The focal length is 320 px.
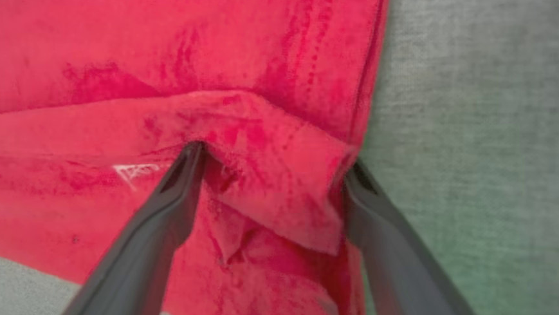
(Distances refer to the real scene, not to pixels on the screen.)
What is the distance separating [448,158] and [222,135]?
0.219ft

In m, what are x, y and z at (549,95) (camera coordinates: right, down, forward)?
(0.069, -0.016, 0.081)

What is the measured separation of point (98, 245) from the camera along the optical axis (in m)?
0.136

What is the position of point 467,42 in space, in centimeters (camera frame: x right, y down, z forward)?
(5.1, -3.1, 8.4)

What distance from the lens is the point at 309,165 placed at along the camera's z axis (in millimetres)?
89

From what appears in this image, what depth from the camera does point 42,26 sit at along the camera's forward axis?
12.4cm

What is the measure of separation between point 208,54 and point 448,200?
85 mm

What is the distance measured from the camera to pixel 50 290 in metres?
0.156

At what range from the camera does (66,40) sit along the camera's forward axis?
120 millimetres

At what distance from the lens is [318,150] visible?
0.088 metres

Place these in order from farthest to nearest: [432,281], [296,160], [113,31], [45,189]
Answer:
[45,189] → [113,31] → [296,160] → [432,281]

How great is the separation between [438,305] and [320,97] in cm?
5.8

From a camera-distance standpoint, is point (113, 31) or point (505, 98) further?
point (113, 31)

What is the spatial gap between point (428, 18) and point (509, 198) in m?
0.054

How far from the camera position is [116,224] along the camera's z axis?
0.427 feet

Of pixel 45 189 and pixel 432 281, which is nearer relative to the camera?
pixel 432 281

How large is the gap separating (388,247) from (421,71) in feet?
0.161

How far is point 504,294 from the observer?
9.1 cm

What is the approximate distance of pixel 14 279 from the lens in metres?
0.165

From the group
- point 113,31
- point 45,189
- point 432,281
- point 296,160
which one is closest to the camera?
point 432,281

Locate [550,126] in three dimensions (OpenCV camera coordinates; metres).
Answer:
(0.070, -0.008, 0.082)

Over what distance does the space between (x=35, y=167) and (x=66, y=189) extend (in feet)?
0.081

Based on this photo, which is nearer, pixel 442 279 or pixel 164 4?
pixel 442 279
